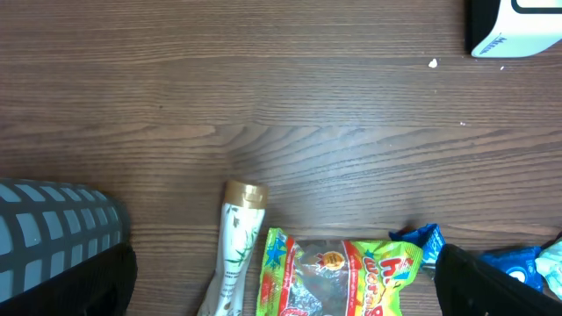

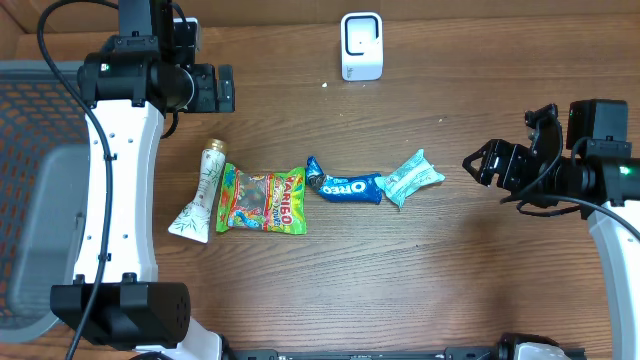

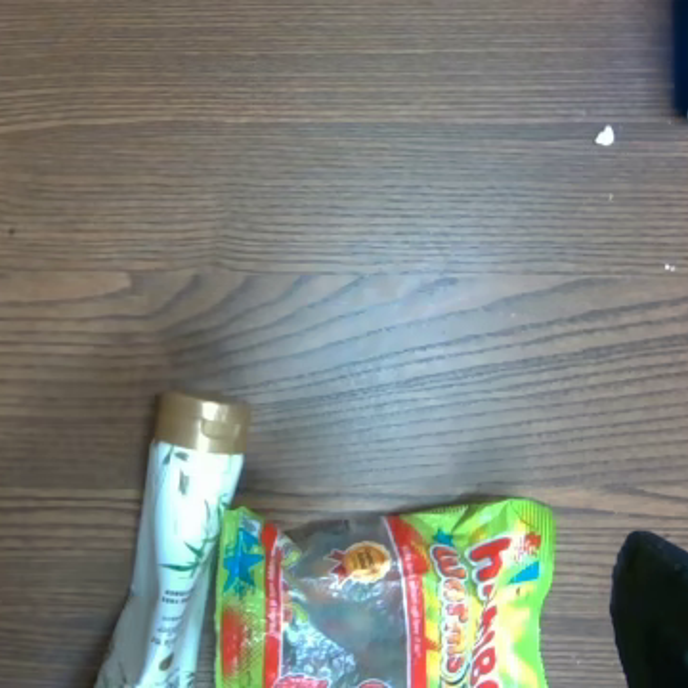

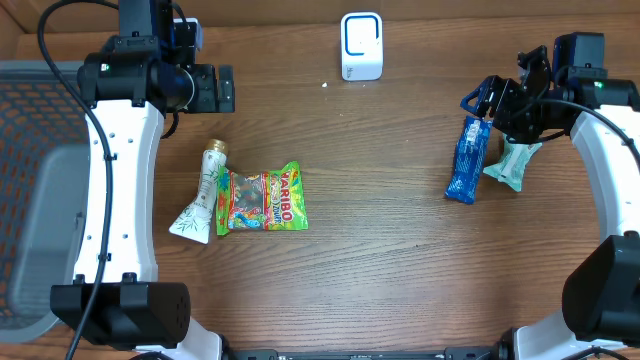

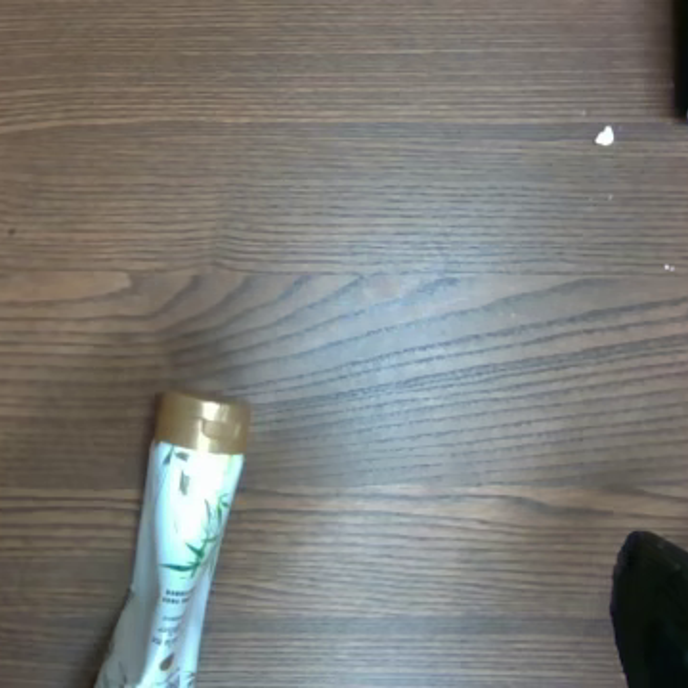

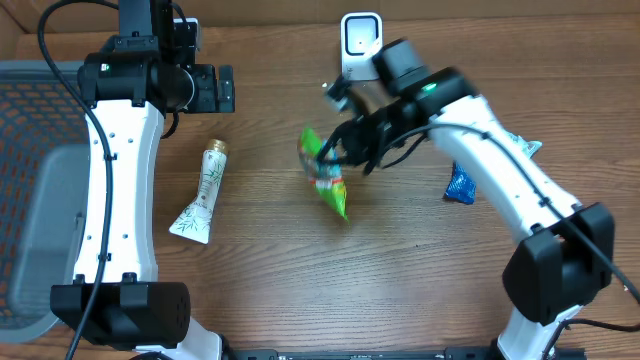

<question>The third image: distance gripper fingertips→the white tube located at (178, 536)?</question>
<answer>roughly 21.4 cm</answer>
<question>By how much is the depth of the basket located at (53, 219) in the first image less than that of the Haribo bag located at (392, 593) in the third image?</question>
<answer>9.4 cm</answer>
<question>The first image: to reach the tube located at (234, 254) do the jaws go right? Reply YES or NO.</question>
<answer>NO</answer>
